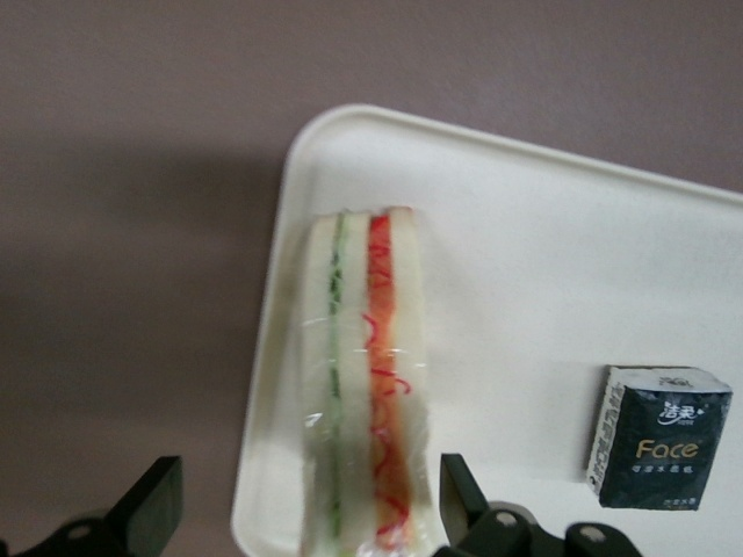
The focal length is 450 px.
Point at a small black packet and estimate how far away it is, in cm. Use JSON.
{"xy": [657, 438], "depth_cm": 22.9}
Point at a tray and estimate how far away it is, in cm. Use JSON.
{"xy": [524, 289], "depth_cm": 23.8}
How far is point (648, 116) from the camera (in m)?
0.217
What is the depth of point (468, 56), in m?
0.208
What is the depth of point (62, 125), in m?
0.212
